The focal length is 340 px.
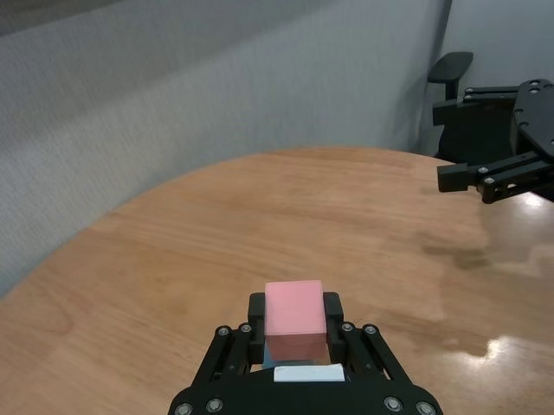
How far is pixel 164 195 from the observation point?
0.44 meters

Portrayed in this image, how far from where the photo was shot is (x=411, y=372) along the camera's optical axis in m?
0.23

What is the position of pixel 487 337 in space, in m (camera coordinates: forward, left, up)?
(0.236, -0.151, -0.089)

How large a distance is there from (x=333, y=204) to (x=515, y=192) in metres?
0.18

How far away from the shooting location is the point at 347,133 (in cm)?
86.4

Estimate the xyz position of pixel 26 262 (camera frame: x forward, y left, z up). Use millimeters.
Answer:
(375, 275, -57)

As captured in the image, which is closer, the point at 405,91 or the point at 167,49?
the point at 167,49

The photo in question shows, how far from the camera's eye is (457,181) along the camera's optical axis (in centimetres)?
22.0

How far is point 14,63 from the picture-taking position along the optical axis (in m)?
0.31

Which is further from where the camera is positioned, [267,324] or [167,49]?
[167,49]

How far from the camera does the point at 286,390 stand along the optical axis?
10.0 cm

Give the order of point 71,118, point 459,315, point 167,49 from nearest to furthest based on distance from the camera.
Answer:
point 459,315, point 71,118, point 167,49

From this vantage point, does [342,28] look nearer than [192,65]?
No

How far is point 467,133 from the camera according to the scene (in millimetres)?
1006

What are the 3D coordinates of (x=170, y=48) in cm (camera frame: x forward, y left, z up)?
(42.7, 13.0, 20.5)

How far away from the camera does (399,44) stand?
93.5 cm

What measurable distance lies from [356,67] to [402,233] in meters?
0.60

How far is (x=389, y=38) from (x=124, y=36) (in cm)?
73.1

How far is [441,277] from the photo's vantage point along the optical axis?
279 millimetres

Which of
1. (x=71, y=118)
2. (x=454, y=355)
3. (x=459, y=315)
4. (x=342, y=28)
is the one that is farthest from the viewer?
(x=342, y=28)

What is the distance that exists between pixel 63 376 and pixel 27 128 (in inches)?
9.43

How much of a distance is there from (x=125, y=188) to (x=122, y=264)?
0.13 metres

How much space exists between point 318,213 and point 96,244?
253 millimetres
